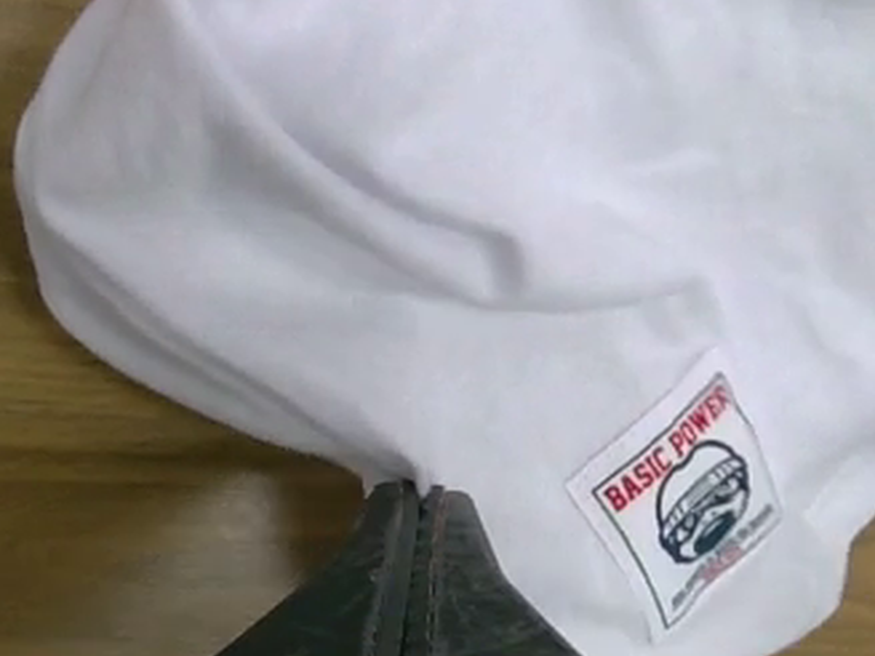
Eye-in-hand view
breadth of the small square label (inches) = 1.4
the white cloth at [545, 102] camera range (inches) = 6.4
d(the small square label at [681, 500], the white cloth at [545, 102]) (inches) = 3.1
